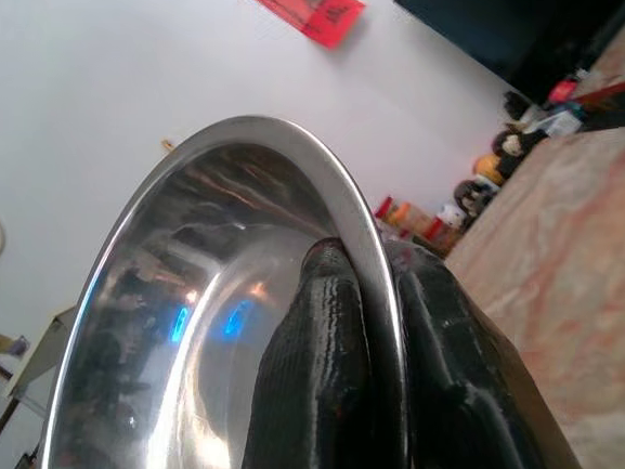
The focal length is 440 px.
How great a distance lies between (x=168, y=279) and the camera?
189 mm

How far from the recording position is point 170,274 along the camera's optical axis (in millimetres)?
189

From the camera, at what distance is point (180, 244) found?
0.18 m

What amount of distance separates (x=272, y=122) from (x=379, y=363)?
7.3 cm

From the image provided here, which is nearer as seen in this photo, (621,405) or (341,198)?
(341,198)

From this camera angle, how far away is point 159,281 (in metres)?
0.19

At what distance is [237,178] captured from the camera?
0.15 metres

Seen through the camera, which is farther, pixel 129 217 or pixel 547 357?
pixel 547 357

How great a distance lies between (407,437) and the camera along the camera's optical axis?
0.06m

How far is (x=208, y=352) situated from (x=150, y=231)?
5.6cm

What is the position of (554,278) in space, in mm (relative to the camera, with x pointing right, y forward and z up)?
(319, 567, -58)

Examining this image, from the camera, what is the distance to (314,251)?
0.288 feet

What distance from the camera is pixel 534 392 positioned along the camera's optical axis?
61 millimetres

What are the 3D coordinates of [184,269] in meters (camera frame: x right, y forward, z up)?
(-0.054, 0.188, -0.015)

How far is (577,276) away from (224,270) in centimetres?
48.8

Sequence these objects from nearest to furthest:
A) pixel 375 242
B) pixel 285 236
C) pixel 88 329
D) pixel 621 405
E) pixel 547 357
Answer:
pixel 375 242
pixel 285 236
pixel 88 329
pixel 621 405
pixel 547 357

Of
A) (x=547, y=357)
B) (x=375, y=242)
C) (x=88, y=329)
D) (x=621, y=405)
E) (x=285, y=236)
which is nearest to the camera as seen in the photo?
(x=375, y=242)

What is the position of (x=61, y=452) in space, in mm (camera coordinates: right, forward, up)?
(-96, 171, -83)

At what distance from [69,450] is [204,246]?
93 millimetres

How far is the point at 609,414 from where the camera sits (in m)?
0.34

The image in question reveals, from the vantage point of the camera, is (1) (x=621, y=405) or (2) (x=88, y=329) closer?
(2) (x=88, y=329)
